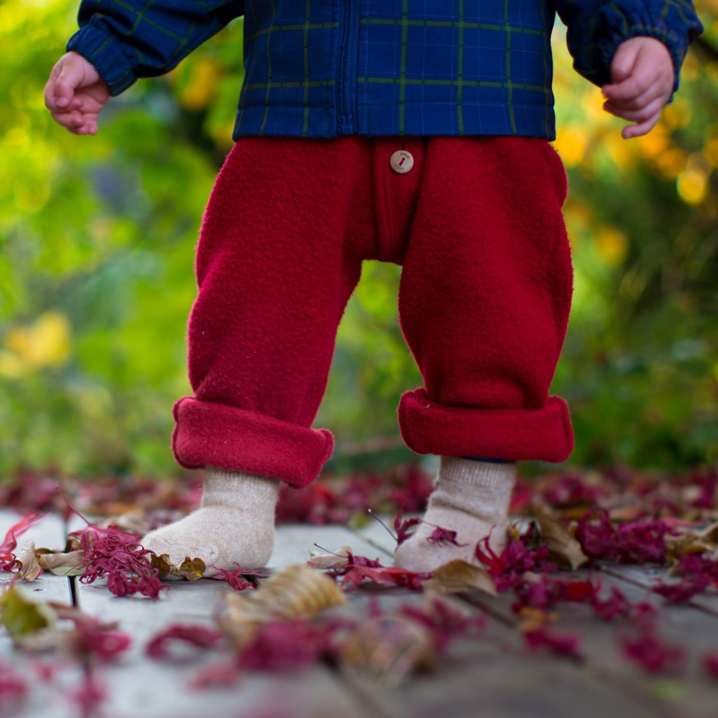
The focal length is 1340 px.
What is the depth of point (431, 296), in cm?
97.0
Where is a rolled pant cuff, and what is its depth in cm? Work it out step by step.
Pixel: (486, 429)
Opposite edges: (400, 423), (572, 436)
Span in pixels = sqrt((572 - 400)**2 + (436 - 423)**2) = 172 px
Physical span ~ 12.4 cm
Depth = focal length * physical span / span in pixels = 1340 * 12.4 / 172 = 96.6 cm
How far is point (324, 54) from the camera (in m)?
0.96
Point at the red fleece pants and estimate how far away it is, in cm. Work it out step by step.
Pixel: (443, 296)
Opposite edges: (190, 339), (569, 253)
Span in pixels = sqrt((569 - 190)**2 + (339 - 253)**2) = 389 px
Physical span ~ 28.0 cm
Depth = focal length * physical span / span in pixels = 1340 * 28.0 / 389 = 96.5 cm
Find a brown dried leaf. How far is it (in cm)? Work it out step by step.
Pixel: (280, 600)
Opposite edges: (220, 622), (335, 583)
Span in pixels = sqrt((335 - 220)**2 + (622 - 583)**2) = 121 px
Physical span ~ 7.2 cm
Depth = focal length * physical span / span in pixels = 1340 * 7.2 / 121 = 79.7 cm
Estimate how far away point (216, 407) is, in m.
0.96
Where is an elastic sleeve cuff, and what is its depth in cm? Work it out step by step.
Pixel: (641, 29)
Opposite edges: (606, 24), (685, 53)
Span in pixels = sqrt((685 - 606)**2 + (53 - 24)**2) = 84 px
Physical span ~ 5.9 cm
Depth = focal length * physical span / span in pixels = 1340 * 5.9 / 84 = 94.1 cm
